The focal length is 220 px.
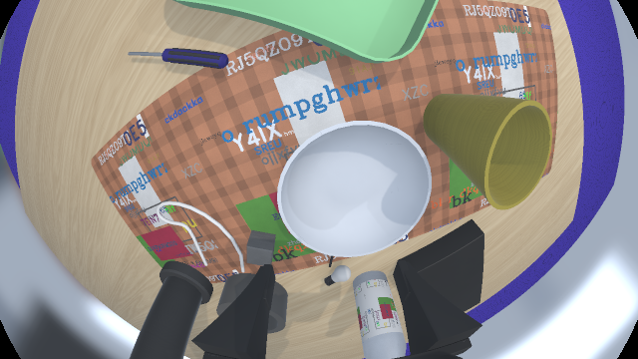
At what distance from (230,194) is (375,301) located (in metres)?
0.201

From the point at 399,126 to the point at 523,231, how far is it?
1.124 feet

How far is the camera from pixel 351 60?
0.153m

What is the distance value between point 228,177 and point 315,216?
0.092 meters

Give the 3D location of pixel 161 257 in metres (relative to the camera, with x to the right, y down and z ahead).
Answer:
(-0.238, 0.118, 0.253)

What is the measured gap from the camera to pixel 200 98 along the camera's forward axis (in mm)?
161

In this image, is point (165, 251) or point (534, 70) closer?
point (534, 70)

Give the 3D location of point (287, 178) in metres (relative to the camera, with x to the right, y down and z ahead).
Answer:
(-0.024, -0.001, 0.167)

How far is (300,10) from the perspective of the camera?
0.428 feet

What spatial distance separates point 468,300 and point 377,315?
229 mm

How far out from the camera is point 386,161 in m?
0.187

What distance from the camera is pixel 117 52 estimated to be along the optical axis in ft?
0.416

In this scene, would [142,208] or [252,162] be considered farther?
[142,208]

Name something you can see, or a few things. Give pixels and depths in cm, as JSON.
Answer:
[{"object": "cube", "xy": [260, 248], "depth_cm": 20.4}, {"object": "bottle", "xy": [378, 317], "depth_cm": 20.1}, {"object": "bowl", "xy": [354, 188], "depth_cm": 20.1}, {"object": "bulb", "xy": [338, 275], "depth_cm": 23.9}, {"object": "cup", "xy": [478, 135], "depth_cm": 9.5}, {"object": "box", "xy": [454, 264], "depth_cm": 22.5}]

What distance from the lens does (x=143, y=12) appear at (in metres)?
0.114

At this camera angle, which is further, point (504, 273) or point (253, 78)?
point (504, 273)

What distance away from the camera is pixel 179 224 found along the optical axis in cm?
21.8

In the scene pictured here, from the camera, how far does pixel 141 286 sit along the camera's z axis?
30.2cm
